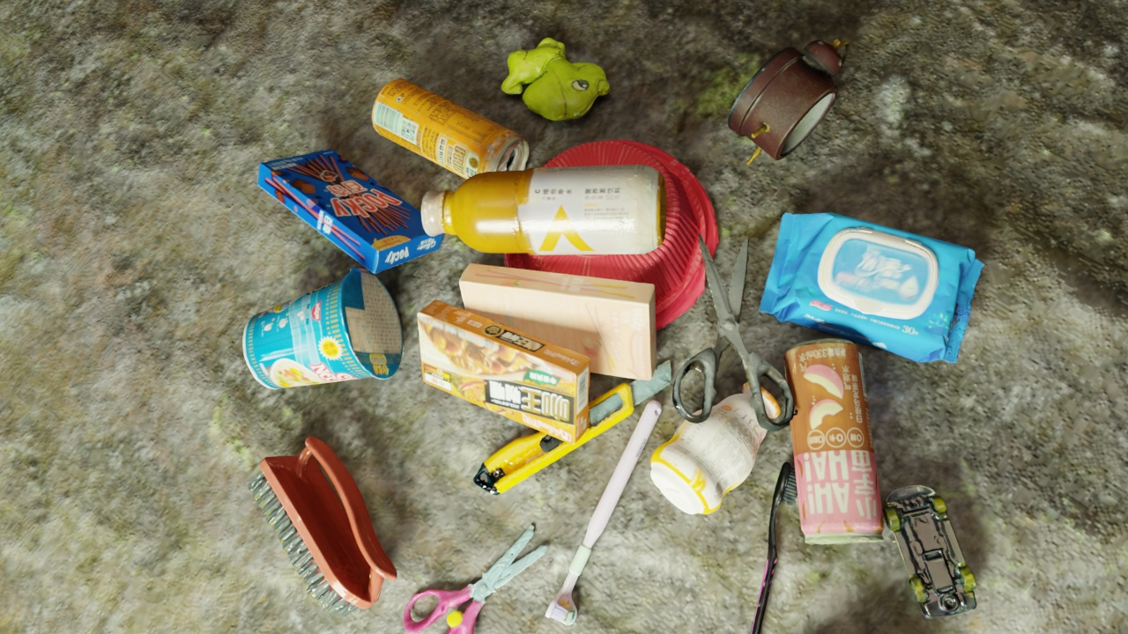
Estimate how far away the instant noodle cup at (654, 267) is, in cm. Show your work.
Opposite edges: (544, 166), (718, 239)
Physical span: about 16.1 cm
Span in the image = sqrt((718 - 544)^2 + (239 - 166)^2) = 189 px
Focal length: about 810 px
Depth = focal length * physical span / span in the image = 810 * 16.1 / 189 = 69.0 cm
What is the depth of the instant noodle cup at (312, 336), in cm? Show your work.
Opposite edges: (243, 334), (402, 335)
Physical span: about 13.8 cm
Span in the image = sqrt((402 - 243)^2 + (335 - 334)^2) = 159 px
Depth = focal length * physical span / span in the image = 810 * 13.8 / 159 = 70.3 cm
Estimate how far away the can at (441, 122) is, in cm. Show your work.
Opposite edges: (376, 96), (525, 168)
Physical span: about 15.4 cm
Span in the image = sqrt((525 - 376)^2 + (168 - 96)^2) = 165 px
Depth = focal length * physical span / span in the image = 810 * 15.4 / 165 = 75.6 cm
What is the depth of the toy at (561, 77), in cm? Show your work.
Opposite edges: (510, 54), (592, 105)
Physical span: about 9.2 cm
Span in the image = sqrt((592 - 510)^2 + (105 - 54)^2) = 97 px
Depth = focal length * physical span / span in the image = 810 * 9.2 / 97 = 76.8 cm
